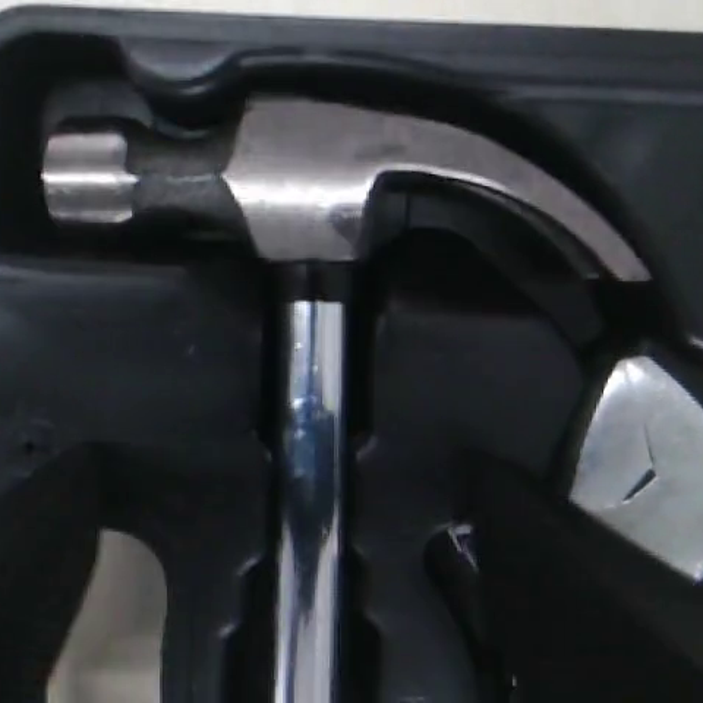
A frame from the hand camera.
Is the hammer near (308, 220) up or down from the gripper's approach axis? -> up
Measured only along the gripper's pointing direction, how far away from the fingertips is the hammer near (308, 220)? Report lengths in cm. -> 1.2 centimeters
